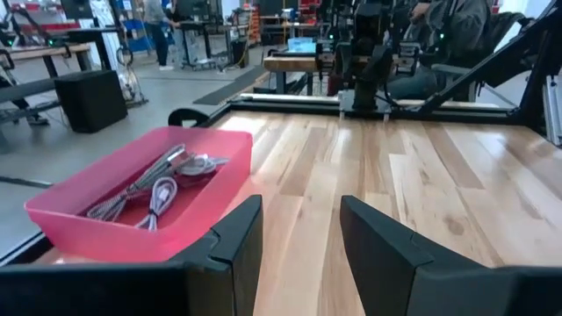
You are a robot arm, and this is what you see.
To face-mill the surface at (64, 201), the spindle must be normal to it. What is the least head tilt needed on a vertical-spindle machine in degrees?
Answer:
87
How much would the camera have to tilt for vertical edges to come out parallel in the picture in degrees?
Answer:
26
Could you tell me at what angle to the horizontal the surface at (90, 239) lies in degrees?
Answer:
86
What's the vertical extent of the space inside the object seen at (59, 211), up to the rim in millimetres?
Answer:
56
